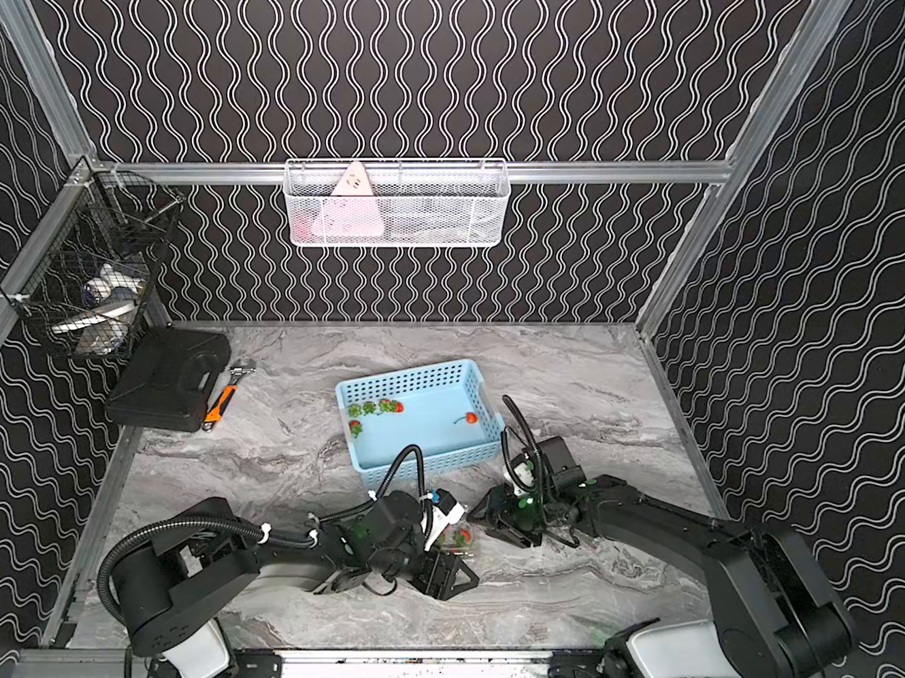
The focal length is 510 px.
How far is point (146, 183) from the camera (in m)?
0.943
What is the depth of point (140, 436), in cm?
103.2
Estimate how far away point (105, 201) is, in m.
0.963
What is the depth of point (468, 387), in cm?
107.3
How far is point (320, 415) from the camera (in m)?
1.067
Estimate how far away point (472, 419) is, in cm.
104.1
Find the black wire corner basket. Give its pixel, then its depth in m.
(99, 250), 1.020 m
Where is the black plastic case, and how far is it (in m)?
(168, 379), 1.051 m
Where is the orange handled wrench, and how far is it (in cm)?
(239, 368), 112.5 cm
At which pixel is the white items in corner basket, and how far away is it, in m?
(113, 296), 0.882 m
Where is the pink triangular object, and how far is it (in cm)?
(352, 209), 87.5 cm
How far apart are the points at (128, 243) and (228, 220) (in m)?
0.209
